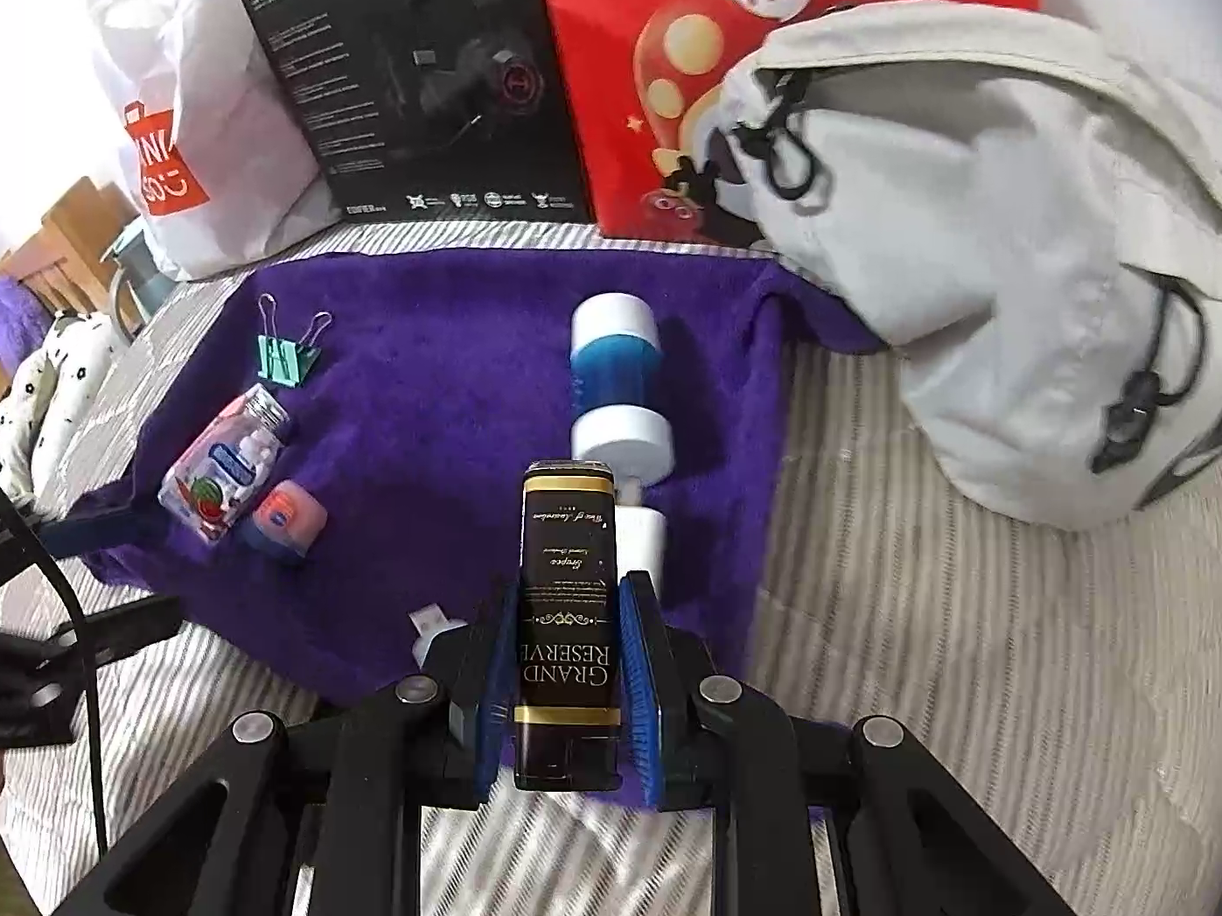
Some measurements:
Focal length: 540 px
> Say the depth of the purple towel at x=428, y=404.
roughly 9.9 in
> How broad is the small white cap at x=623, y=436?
roughly 1.4 in
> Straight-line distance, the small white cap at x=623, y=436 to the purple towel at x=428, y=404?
roughly 4.5 in
